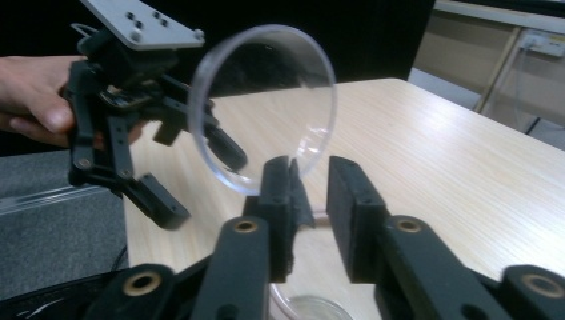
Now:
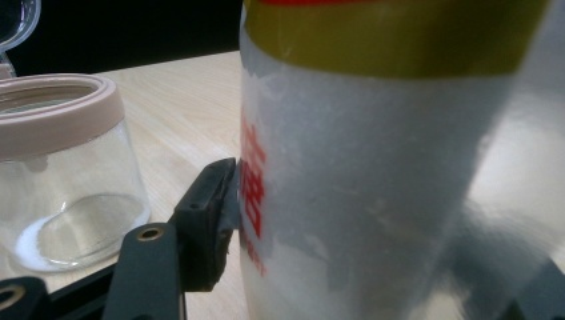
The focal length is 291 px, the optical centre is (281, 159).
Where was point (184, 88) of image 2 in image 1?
[340, 134]
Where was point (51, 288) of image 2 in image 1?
out of view
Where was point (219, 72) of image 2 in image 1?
[369, 113]
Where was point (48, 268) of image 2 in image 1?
out of view
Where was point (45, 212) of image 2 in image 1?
out of view
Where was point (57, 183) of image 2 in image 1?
out of view
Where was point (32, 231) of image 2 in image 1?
out of view
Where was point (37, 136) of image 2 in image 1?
out of view
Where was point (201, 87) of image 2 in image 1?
[358, 135]
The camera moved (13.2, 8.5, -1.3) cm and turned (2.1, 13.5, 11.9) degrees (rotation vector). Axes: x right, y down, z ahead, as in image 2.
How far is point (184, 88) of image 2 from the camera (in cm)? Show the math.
Match in image 1: (340, 134)
Lens distortion: small
With the camera's turn undone = (340, 134) rotated by (-2.1, -13.5, -11.9) degrees = (266, 141)
Shift in x = 266 - 184 = 82 px
Pixels from centre = 266 - 281 = -15 px
Depth = (focal length * move right - pixels from centre * move ahead) / shift = (291 * 13.2 - (-15) * (-1.3)) / 82 = (3841.2 - 19.5) / 82 = 3821.7 / 82 = 46.6 cm
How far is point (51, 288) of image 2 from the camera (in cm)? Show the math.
Match in image 1: out of view, so can't triangulate
Depth ~ 15.5 cm
